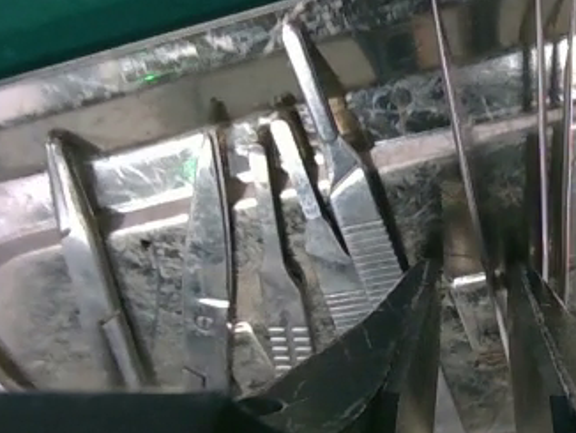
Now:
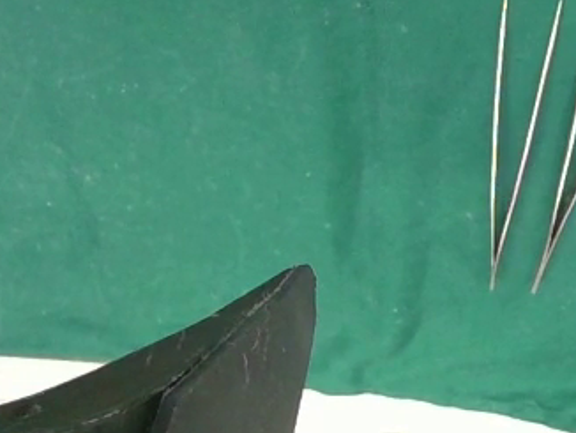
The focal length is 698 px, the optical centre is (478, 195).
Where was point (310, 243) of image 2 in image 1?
out of view
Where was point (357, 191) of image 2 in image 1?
out of view
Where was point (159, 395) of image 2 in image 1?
on the gripper
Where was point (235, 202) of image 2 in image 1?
out of view
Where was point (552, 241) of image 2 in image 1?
out of view
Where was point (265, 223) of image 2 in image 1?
out of view
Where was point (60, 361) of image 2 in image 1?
out of view
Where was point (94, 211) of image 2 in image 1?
out of view
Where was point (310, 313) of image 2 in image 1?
on the gripper
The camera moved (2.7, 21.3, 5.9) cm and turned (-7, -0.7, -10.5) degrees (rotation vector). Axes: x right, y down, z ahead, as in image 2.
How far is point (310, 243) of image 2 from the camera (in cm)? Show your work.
In image 1: out of view, so can't triangulate
Depth by eye ~ 30.1 cm
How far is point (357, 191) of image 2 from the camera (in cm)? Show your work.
In image 1: out of view, so can't triangulate
Depth by eye ~ 27.9 cm
